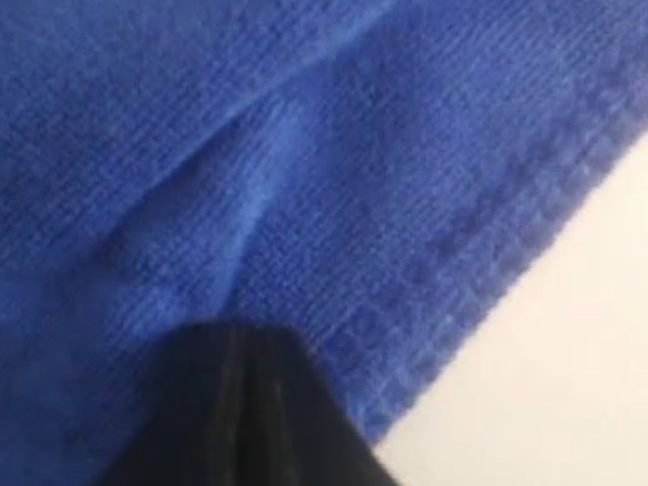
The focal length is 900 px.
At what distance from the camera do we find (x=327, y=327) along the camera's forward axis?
113mm

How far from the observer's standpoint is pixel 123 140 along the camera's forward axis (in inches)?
4.18

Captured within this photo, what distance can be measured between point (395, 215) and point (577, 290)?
0.033m

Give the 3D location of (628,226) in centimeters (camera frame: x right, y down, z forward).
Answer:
(4.2, -0.3, 13.0)

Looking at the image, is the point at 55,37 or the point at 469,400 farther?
the point at 469,400

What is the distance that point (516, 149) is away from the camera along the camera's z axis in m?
0.115

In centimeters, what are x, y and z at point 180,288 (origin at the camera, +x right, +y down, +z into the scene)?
(-1.7, 0.6, 10.9)

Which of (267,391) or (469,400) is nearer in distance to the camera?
(267,391)

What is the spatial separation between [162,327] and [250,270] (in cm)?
1.3

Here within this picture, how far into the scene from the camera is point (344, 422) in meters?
0.095

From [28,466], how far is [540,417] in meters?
0.070

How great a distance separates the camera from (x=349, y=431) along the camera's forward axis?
0.093 metres

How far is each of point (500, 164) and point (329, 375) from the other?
0.034 metres

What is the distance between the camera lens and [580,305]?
5.15 inches

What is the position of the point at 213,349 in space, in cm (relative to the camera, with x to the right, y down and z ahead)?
(-1.3, 1.3, 10.9)

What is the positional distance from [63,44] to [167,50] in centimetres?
1.3

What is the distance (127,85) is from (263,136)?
0.018m

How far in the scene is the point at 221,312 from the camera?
112mm

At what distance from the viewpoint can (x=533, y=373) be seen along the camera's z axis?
132mm

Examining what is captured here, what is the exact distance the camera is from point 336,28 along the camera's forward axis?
0.353 feet
